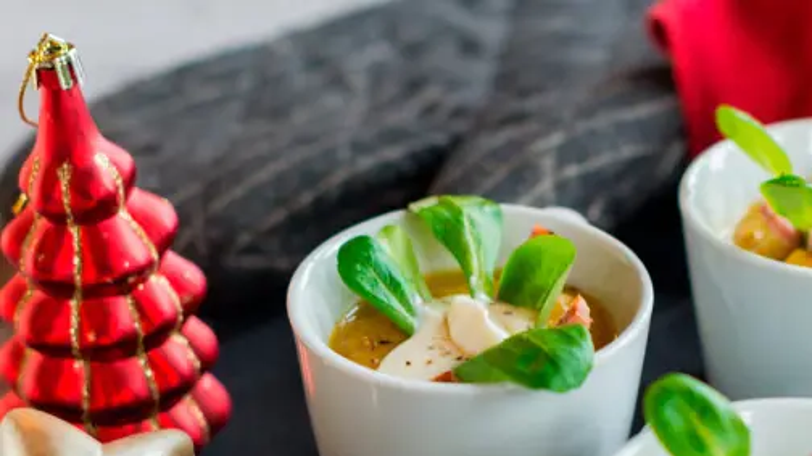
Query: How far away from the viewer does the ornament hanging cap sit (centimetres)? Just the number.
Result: 52.9
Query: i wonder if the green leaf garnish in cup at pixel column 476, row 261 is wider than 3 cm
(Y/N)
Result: Y
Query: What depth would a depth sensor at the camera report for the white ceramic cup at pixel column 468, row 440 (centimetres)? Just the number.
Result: 51.9
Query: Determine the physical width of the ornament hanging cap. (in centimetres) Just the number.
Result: 1.3
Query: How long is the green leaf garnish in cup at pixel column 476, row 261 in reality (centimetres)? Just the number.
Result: 6.2
